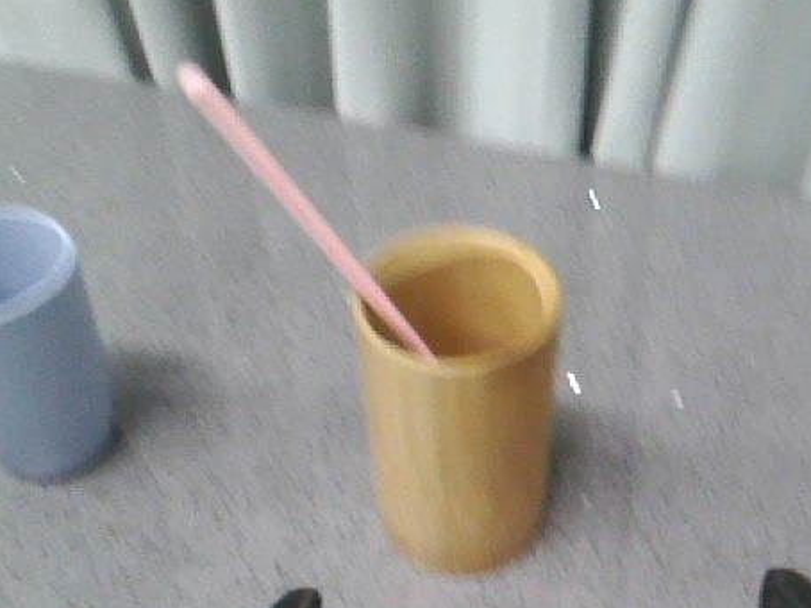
The real-world width of the yellow-brown bamboo cup at (459, 424) is close to 7.4 centimetres.
The object referred to as the yellow-brown bamboo cup at (459, 424) is roughly 14.8 centimetres long.
For the pale pink chopstick versus the blue cup at (38, 367), closer to the camera is the pale pink chopstick.
